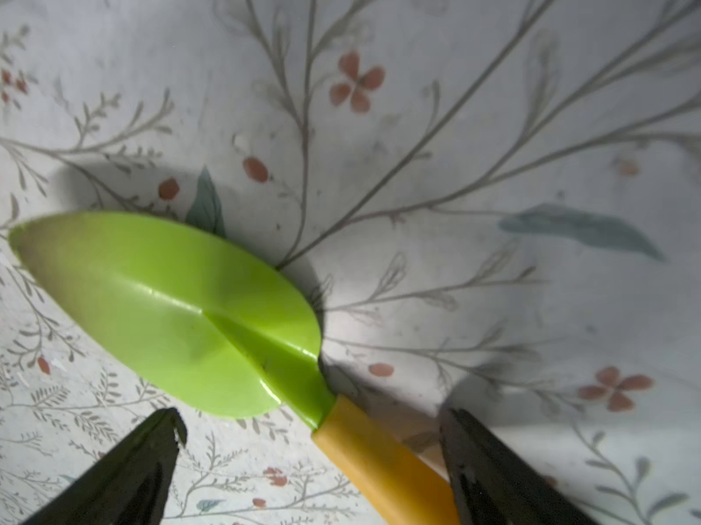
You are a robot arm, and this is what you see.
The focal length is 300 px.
### Is the shovel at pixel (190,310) left or right of the gripper, and by how much?
A: 4.0 centimeters right
B: 4.0 centimeters left
B

### What is the full left/right, up/down, forward/back move of the jaws toward the wooden handle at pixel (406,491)?
A: 2.9 centimeters right, 1.3 centimeters down, 1.1 centimeters back
B: 2.9 centimeters left, 1.3 centimeters down, 1.1 centimeters back
A

### Quick check: fingertips to the shovel, along the approach axis, how far?
1.4 centimeters

### Does pointing the jaws straight at the shovel require an upward or a downward shift in the gripper camera image?
A: down
B: up
B

